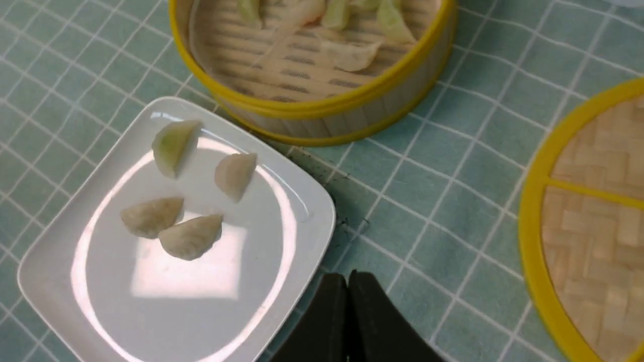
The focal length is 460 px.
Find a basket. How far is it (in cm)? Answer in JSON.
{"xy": [307, 103], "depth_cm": 36.1}
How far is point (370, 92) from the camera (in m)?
0.360
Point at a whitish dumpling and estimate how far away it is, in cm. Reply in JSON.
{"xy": [148, 217], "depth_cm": 41.4}
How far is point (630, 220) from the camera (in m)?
0.330
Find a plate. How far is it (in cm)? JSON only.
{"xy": [137, 305], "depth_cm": 39.9}
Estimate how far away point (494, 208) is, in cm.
37.1
